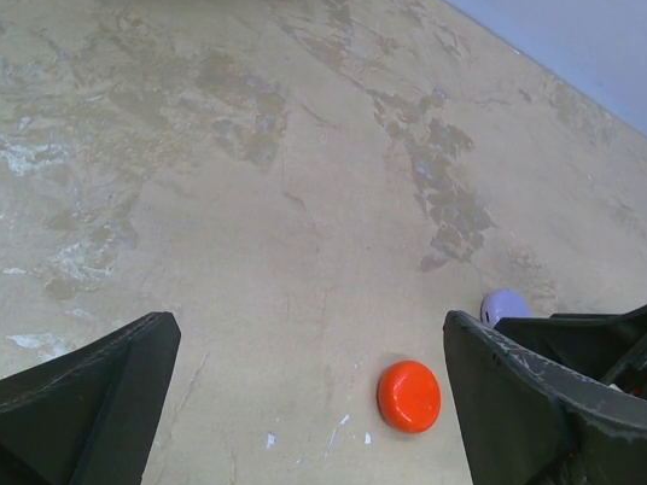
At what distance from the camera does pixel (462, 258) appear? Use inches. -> Its depth is about 16.5 inches.
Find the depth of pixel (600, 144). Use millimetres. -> Around 640 millimetres.
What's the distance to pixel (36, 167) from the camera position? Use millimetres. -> The depth is 260 millimetres.
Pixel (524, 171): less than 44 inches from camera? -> yep
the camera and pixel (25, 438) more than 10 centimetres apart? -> nope
